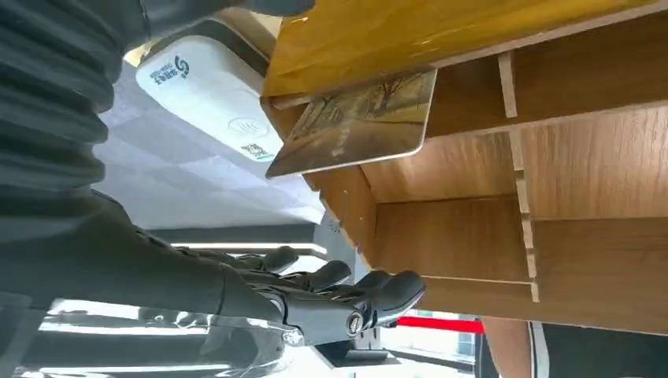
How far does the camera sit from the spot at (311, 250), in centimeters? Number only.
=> 341.5
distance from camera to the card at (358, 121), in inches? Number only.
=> 4.6
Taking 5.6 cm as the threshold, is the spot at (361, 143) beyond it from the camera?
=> yes
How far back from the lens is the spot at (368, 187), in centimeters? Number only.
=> 24.2
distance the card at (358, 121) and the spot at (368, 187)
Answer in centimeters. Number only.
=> 12.8
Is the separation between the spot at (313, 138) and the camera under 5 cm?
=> no
